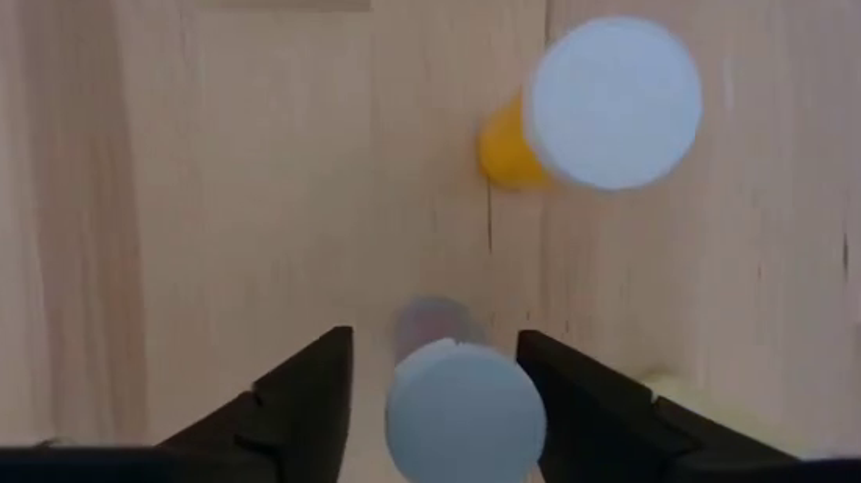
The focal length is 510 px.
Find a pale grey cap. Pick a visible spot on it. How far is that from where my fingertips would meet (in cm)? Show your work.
Where the fingertips would meet: pixel (445, 357), depth: about 11.0 cm
Pale grey cap: pixel (465, 421), depth: about 7.9 cm
Ahead = object depth - fingertip depth = 7.9 - 11.0 = -3.1 cm
Right of the fingertips: about 0.0 cm
Down from the fingertips: about 0.5 cm
Distance = sqrt(ahead^2 + right^2 + down^2) = sqrt((-3.1)^2 + 0.0^2 + 0.5^2) = 3.1 cm
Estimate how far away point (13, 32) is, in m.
0.13
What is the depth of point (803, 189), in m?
0.14
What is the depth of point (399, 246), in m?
0.14
